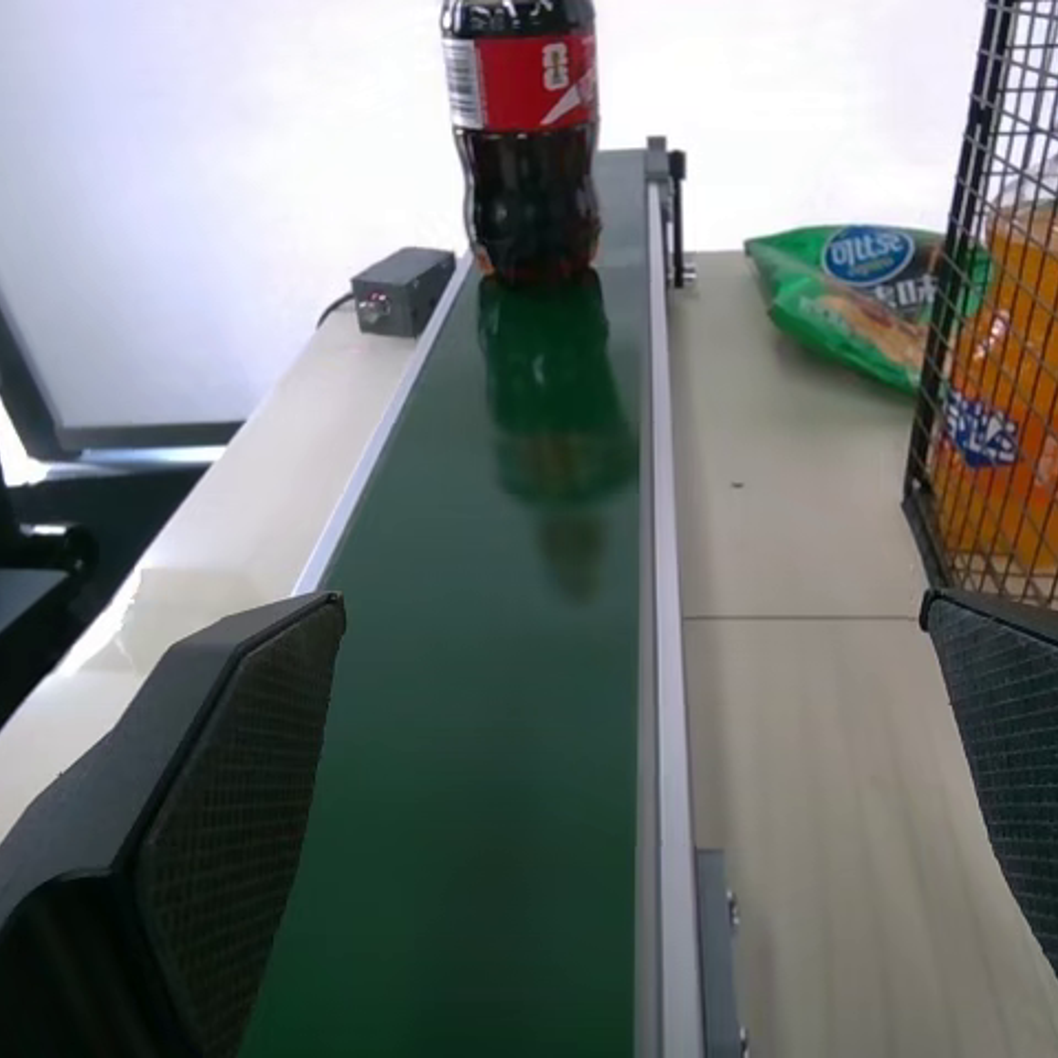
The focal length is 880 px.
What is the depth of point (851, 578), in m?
0.311
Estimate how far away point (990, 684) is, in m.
0.088
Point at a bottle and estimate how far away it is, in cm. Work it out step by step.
Position in the image: (523, 89)
Edge pixels: (457, 143), (596, 137)
Span in the image = √((596 - 457)² + (143 - 137)²) = 139 px
Physical span ≈ 5.7 cm
Distance from the camera = focal length × physical span / span in the image = 880 × 5.7 / 139 = 36.1 cm
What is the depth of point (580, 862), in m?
0.148
